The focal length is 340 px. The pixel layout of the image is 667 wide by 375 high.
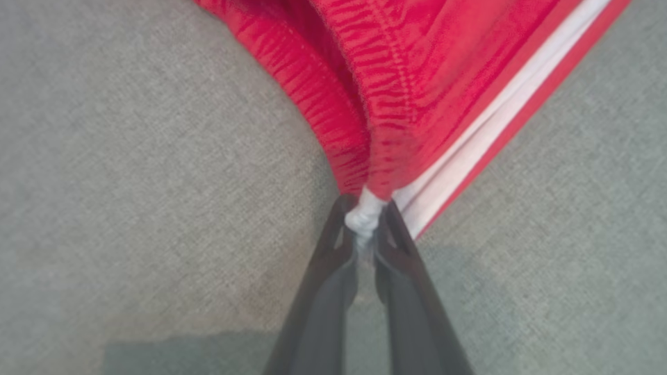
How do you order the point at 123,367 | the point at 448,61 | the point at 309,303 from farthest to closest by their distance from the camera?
the point at 123,367 > the point at 448,61 > the point at 309,303

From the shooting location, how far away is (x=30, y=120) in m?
0.12

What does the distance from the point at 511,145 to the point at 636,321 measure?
8.6cm

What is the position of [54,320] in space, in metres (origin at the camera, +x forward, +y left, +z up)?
(0.120, 0.090, -0.043)

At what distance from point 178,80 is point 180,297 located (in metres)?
0.07

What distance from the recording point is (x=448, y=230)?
0.384 feet

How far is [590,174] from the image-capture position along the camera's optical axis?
0.12 m

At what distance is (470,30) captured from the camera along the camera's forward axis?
9.8 centimetres

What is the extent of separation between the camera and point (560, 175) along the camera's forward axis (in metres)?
0.12

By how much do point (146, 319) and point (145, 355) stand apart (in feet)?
0.04

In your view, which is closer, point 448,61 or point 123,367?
point 448,61

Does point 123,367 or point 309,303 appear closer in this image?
point 309,303

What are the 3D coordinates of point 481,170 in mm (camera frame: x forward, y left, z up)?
(105, -47, 5)

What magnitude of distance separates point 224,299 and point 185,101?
6.7 cm

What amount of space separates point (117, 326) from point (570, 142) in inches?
6.57

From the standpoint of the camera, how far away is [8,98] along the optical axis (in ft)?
0.41

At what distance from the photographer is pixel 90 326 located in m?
0.12

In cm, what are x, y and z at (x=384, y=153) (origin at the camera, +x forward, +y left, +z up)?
(9.2, -1.4, 0.9)

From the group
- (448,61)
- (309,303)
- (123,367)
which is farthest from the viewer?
(123,367)

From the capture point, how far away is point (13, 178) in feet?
0.40

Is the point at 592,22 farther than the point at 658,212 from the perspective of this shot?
No

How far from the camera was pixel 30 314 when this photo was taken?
0.396 ft

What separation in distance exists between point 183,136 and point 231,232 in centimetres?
3.6
